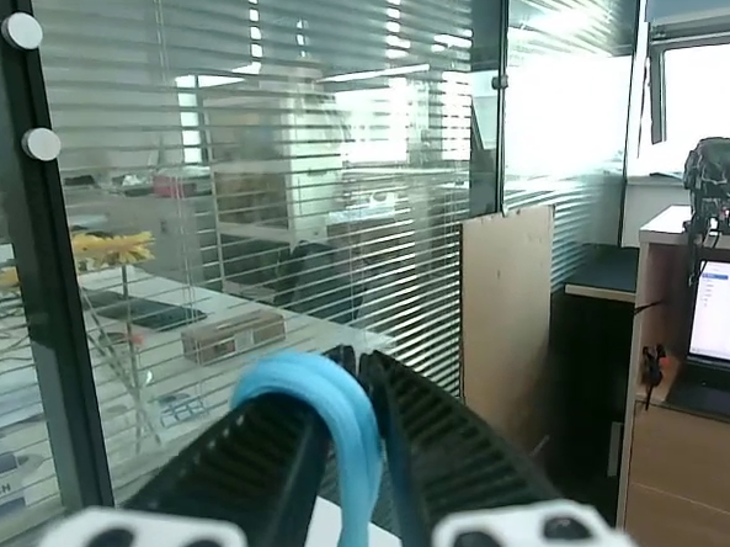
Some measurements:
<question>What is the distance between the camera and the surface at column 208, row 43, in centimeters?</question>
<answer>Looks like 74.6 cm.</answer>
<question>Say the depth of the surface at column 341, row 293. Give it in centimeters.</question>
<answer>101.7 cm, roughly.</answer>
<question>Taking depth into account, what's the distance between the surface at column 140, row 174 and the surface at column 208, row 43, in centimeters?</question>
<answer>About 19.9 cm, straight-line.</answer>
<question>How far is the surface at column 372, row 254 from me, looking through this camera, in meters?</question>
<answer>Looks like 1.065 m.</answer>
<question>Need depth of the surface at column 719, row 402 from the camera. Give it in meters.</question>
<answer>Approximately 1.154 m.</answer>
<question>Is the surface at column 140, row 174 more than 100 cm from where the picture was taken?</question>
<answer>No</answer>
